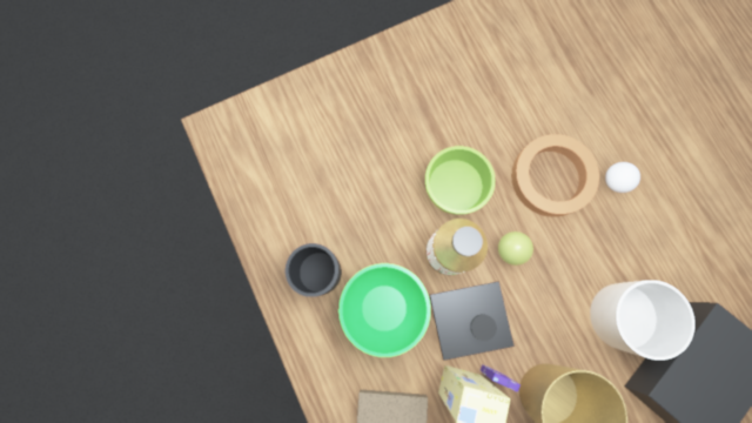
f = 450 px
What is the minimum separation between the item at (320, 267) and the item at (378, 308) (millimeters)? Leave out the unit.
11
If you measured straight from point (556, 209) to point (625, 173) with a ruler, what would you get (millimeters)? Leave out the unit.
98
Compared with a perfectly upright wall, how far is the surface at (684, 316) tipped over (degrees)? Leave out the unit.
1
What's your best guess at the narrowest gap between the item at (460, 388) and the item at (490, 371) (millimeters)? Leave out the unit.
4
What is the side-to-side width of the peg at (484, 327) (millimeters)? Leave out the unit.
32
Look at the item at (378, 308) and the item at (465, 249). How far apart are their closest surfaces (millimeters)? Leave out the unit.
27
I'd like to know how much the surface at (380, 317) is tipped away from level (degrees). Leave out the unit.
0
